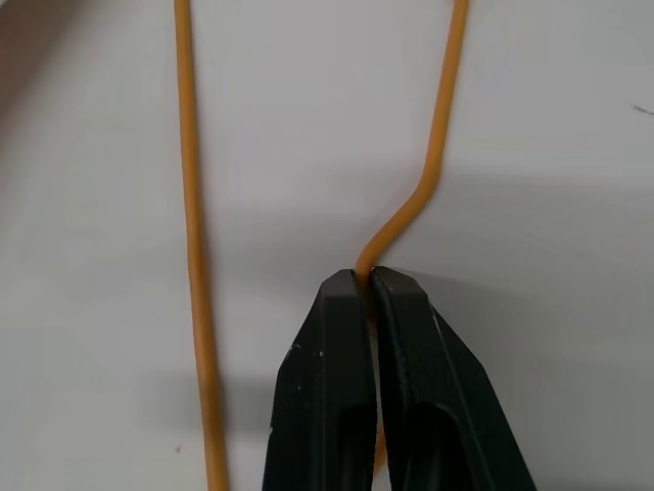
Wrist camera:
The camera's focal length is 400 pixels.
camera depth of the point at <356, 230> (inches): 4
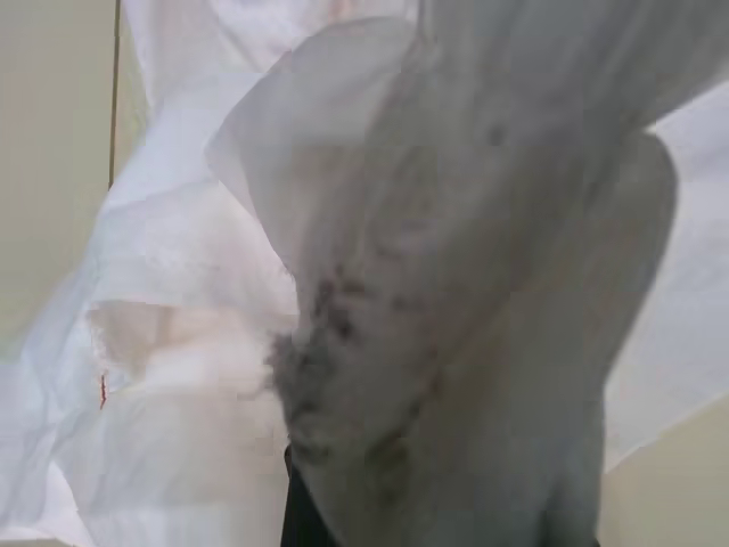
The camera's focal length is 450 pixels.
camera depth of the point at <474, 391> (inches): 4
